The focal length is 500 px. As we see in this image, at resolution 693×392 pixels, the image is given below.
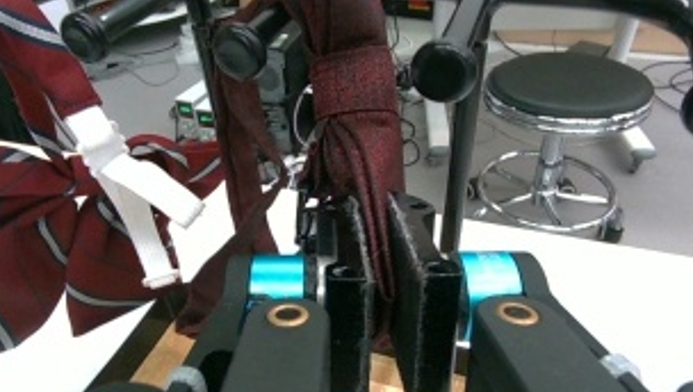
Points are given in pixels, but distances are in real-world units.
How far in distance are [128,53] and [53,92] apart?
99.17 inches

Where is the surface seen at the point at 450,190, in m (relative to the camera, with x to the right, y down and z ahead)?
(0.037, -0.002, 0.182)

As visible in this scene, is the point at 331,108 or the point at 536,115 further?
the point at 536,115

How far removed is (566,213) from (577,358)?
1278 millimetres

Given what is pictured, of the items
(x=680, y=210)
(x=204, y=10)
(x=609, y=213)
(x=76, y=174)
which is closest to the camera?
(x=204, y=10)

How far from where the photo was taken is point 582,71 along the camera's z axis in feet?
3.438

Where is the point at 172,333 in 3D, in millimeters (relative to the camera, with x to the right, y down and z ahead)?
(-94, 74, 259)

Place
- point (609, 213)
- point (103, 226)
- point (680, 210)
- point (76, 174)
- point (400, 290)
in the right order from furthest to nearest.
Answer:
point (680, 210) → point (609, 213) → point (103, 226) → point (76, 174) → point (400, 290)

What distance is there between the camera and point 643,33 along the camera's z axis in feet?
6.722

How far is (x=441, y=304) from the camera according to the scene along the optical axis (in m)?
0.079

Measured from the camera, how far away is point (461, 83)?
97 mm

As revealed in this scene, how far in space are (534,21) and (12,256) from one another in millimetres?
1785

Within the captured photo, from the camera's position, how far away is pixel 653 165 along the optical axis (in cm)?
150.7

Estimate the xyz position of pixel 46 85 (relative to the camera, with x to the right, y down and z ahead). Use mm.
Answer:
(-94, -35, 152)

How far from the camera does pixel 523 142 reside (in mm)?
1621

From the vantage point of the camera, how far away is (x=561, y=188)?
1312 mm

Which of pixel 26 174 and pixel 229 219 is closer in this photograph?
pixel 26 174

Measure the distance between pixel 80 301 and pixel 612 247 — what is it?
1.091 ft

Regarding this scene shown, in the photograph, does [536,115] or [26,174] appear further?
[536,115]

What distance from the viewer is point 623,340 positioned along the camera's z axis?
0.863 feet

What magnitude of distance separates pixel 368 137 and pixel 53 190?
0.135 metres

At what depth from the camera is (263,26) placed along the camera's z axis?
9.5 centimetres

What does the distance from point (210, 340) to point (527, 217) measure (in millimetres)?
1233
